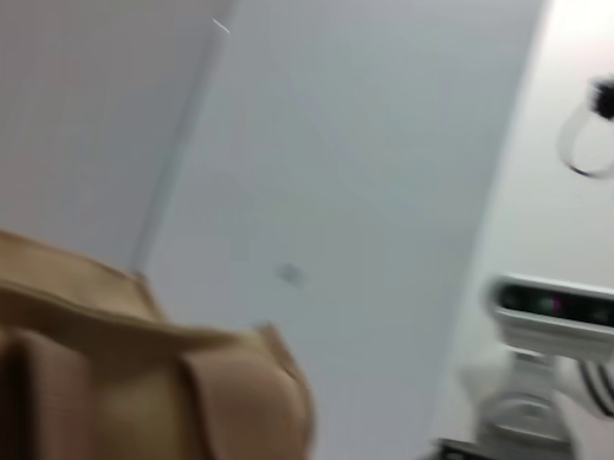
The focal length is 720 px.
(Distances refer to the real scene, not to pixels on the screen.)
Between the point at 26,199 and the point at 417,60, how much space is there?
0.482 m

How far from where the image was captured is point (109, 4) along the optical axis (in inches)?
29.91

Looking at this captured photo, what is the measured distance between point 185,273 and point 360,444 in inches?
11.53

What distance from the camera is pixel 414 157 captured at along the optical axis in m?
0.868

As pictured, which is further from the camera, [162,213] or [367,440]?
[162,213]

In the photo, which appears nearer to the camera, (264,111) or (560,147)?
(264,111)

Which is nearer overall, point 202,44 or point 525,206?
point 202,44

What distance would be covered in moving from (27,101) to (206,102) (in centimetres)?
29.2

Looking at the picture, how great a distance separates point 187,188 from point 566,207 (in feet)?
2.835

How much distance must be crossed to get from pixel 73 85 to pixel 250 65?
0.872ft

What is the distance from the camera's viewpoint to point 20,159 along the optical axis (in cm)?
68.8

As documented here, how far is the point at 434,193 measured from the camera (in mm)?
856

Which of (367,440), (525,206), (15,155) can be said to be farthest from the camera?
(525,206)

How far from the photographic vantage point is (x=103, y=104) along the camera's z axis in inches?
31.01

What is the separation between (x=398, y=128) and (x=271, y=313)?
0.273 m

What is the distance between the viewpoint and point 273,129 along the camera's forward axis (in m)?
0.913

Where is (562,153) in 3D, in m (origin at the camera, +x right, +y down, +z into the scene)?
(0.519, -0.157, 1.481)

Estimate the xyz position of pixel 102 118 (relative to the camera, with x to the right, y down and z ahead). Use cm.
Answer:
(-22.5, -12.2, 79.1)

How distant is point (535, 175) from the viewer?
1.483 meters

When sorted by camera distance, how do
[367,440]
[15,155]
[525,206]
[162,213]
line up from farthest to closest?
[525,206]
[162,213]
[367,440]
[15,155]

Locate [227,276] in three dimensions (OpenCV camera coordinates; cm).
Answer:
(-9.8, 5.7, 88.8)

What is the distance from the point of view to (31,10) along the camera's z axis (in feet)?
2.151

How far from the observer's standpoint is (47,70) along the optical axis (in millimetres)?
696
